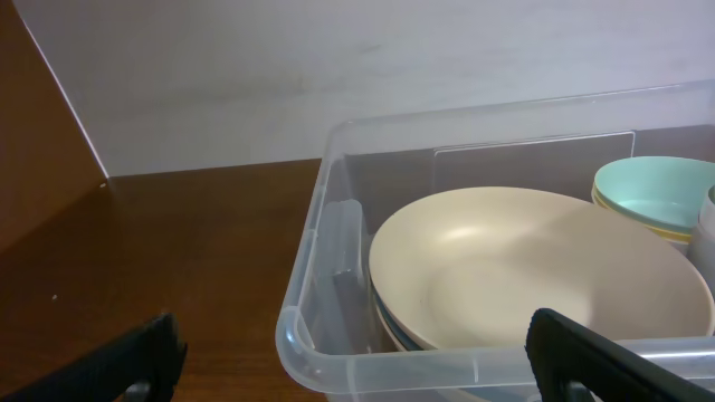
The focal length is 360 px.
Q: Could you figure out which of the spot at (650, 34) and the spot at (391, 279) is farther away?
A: The spot at (650, 34).
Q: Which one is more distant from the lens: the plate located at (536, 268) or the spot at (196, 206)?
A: The spot at (196, 206).
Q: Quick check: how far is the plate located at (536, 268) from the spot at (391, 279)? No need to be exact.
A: 0.13 meters.
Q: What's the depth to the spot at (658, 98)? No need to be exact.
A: 0.33 meters.
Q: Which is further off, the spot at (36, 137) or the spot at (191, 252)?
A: The spot at (36, 137).
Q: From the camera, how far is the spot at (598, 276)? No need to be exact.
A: 0.27 meters.
